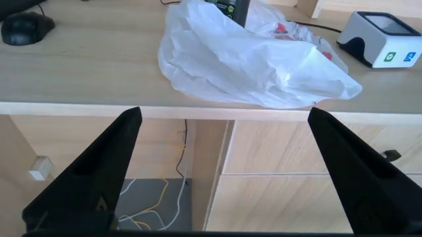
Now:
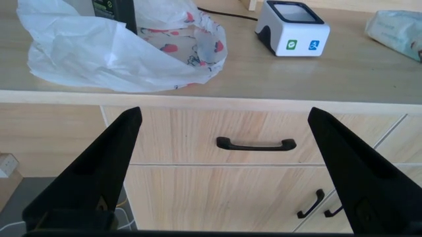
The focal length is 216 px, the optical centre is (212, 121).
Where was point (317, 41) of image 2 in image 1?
[413, 53]
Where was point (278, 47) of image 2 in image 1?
[377, 59]
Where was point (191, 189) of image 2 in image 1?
[277, 197]
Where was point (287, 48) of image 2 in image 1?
[385, 60]
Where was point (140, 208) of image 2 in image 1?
[217, 215]
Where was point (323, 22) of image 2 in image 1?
[420, 34]
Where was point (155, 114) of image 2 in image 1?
[282, 128]
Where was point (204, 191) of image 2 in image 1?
[287, 198]
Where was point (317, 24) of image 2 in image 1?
[415, 36]
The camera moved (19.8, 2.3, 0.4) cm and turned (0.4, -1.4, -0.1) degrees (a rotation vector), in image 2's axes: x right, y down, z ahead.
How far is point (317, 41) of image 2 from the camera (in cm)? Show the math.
Same point in image 1: (413, 53)
Lens distortion: small
Without the rotation = (413, 53) rotated by (-0.4, 1.4, 0.1) degrees = (423, 53)
Disparity in x = 423 - 317 = 106 px
Pixels from centre = 423 - 212 = 211 px
Depth = (focal length × move right - pixels from centre × move ahead) / disparity = (216 × 19.8 - 211 × 0.4) / 106 = (4276.8 - 84.4) / 106 = 4192.4 / 106 = 39.6 cm
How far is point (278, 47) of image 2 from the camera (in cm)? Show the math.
Same point in image 1: (377, 59)
Lens distortion: small
Without the rotation = (377, 59) rotated by (-0.4, 1.4, 0.1) degrees = (385, 60)
Disparity in x = 385 - 278 = 107 px
Pixels from centre = 385 - 212 = 173 px
Depth = (focal length × move right - pixels from centre × move ahead) / disparity = (216 × 19.8 - 173 × 0.4) / 107 = (4276.8 - 69.2) / 107 = 4207.6 / 107 = 39.3 cm
